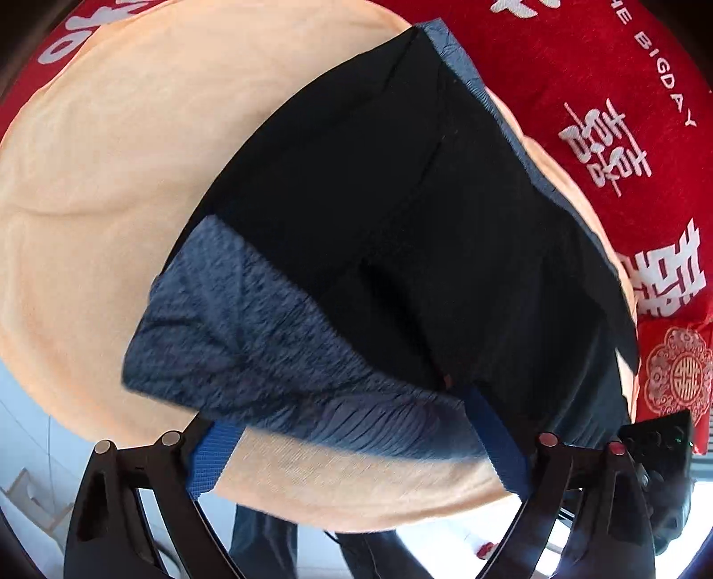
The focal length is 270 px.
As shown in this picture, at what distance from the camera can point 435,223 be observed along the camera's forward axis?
125 mm

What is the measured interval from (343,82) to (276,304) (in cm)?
11.4

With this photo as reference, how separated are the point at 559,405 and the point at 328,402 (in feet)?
0.687

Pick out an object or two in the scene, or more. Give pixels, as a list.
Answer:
- peach towel (90, 179)

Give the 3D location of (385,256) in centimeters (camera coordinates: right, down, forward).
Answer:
(1.0, -1.9, 10.9)

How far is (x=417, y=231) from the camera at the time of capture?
0.118 metres

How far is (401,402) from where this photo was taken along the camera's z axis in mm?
108

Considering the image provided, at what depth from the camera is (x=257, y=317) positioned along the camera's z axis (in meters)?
0.078

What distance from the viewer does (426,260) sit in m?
0.121

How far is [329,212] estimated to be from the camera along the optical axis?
9.5 cm

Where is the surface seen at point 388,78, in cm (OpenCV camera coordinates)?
(1.7, -13.9, 12.6)

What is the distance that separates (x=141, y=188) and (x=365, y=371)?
12.8 cm

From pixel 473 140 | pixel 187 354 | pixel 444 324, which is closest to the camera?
pixel 187 354

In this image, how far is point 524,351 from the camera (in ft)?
0.534

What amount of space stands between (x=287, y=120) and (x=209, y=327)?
83mm

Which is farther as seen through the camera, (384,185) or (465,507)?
(465,507)

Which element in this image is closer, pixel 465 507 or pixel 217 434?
pixel 217 434

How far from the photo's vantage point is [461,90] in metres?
0.183
